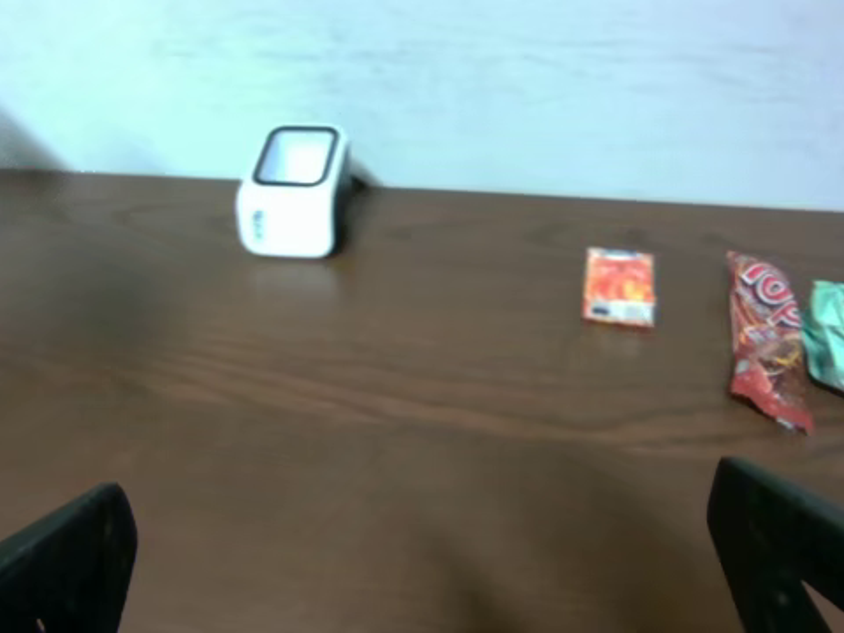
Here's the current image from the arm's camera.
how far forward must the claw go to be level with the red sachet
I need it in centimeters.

23.8 cm.

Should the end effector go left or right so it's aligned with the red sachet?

Right.

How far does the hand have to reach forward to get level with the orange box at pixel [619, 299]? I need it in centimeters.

32.5 cm.

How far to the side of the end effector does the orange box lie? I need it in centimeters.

Right 15.9 cm.

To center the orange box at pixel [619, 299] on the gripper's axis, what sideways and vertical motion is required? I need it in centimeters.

Right 15.9 cm and down 9.8 cm.

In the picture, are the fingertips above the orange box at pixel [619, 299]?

No.

